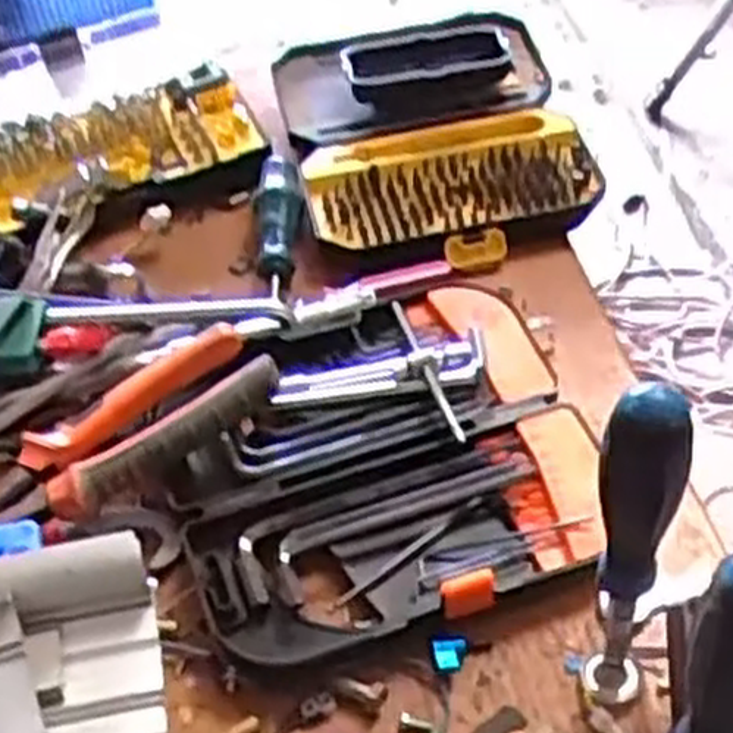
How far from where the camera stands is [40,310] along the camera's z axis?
2.129 ft

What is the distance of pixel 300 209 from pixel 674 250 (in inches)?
38.29

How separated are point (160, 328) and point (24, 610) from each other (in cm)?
25.1

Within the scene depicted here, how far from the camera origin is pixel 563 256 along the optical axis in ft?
2.292

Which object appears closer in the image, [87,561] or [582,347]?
[87,561]

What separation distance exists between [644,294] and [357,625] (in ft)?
3.660

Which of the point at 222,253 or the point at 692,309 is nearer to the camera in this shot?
the point at 222,253

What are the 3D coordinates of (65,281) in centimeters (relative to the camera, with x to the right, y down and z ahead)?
(-18.3, -5.1, 72.0)

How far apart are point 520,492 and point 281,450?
0.127 metres

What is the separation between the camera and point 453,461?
0.586 metres

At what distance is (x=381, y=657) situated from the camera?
20.83 inches

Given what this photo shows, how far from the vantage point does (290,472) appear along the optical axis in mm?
596

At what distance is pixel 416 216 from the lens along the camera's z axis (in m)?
0.716

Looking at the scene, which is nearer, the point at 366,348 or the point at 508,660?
the point at 508,660

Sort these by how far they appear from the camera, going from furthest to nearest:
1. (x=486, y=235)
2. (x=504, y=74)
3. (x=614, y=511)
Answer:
(x=504, y=74) > (x=486, y=235) > (x=614, y=511)

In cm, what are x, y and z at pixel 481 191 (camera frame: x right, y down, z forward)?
(7.0, -10.5, 72.0)

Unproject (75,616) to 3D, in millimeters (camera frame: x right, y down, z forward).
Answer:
(-111, 95, 440)

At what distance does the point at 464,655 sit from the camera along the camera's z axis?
20.97 inches

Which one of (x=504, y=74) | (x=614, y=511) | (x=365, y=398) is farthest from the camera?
(x=504, y=74)

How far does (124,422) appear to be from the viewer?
594mm

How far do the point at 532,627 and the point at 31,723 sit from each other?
23.6 cm

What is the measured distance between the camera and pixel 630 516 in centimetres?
42.6

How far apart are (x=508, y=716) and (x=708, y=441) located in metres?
0.923
